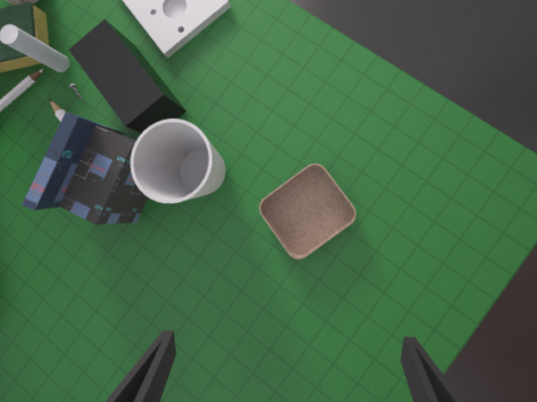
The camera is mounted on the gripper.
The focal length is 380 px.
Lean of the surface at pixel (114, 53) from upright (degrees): 90
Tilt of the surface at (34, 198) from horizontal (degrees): 13
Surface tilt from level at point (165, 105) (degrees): 90
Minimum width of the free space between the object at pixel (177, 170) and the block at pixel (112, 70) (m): 0.032
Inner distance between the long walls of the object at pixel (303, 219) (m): 0.072
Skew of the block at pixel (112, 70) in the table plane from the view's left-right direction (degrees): 51
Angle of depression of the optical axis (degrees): 81
